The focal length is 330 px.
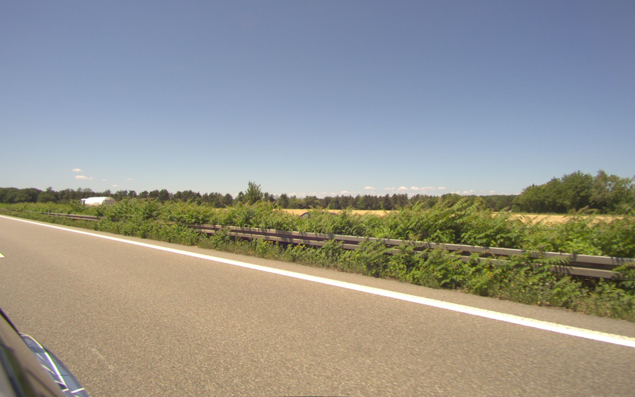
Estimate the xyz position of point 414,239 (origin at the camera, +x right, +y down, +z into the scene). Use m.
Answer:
(2.01, 0.81, 6.51)

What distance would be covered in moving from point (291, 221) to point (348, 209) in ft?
6.03

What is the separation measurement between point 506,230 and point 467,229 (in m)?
0.67

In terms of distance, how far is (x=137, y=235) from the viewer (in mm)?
14123

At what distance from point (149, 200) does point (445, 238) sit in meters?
15.4

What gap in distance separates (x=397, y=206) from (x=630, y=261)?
4840 millimetres

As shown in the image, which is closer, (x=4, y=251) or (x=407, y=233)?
(x=407, y=233)

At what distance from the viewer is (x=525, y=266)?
16.7 ft

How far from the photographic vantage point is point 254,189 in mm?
46829

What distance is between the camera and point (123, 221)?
16510 millimetres

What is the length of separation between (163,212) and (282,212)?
285 inches

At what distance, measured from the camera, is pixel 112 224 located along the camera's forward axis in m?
17.0

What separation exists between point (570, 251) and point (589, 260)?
248 mm

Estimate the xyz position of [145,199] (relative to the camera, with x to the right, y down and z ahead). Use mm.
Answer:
(-7470, 93, 14698)

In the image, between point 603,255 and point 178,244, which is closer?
point 603,255

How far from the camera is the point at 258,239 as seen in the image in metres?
9.60

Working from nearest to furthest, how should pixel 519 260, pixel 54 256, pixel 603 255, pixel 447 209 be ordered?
pixel 603 255
pixel 519 260
pixel 447 209
pixel 54 256

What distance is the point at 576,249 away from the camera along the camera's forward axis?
15.8 ft

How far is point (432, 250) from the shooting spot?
6.22 meters

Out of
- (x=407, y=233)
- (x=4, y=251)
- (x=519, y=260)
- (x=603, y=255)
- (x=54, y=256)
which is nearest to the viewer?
(x=603, y=255)

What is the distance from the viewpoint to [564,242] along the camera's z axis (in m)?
5.10

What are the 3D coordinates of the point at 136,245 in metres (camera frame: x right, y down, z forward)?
(-6.11, 1.64, 11.45)

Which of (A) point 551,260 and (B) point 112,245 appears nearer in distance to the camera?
(A) point 551,260
